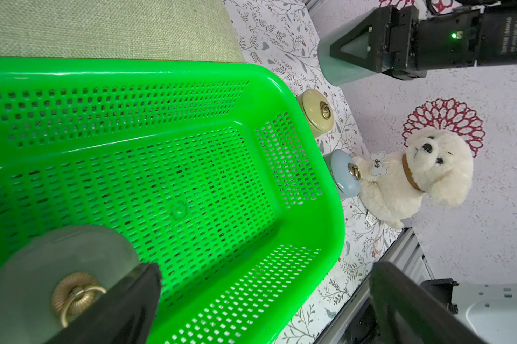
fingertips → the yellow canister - 0.336 m
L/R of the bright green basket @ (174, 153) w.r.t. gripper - Left
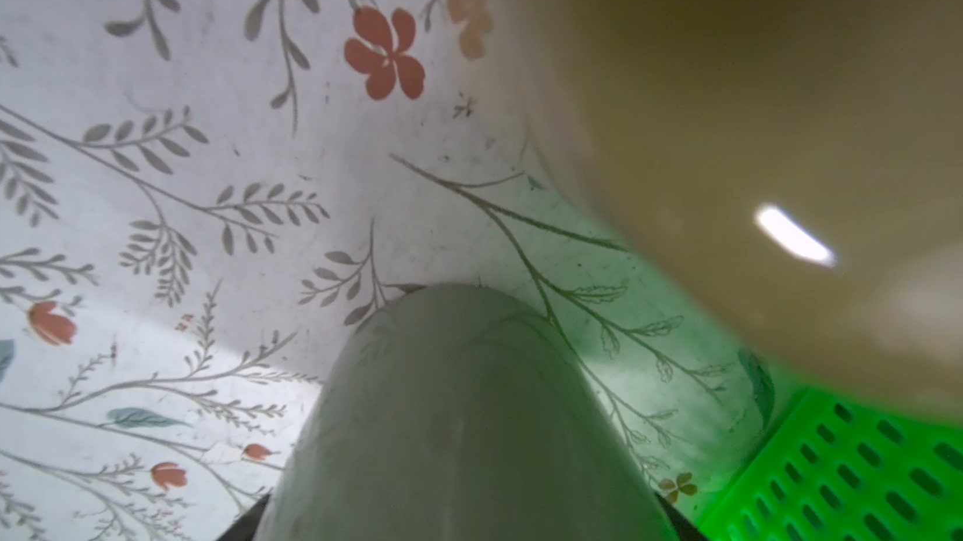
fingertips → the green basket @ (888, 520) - 0.098 m
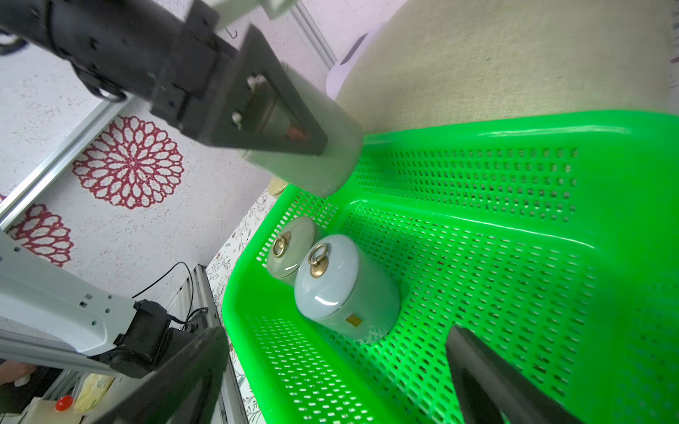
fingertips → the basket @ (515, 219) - 0.212 m
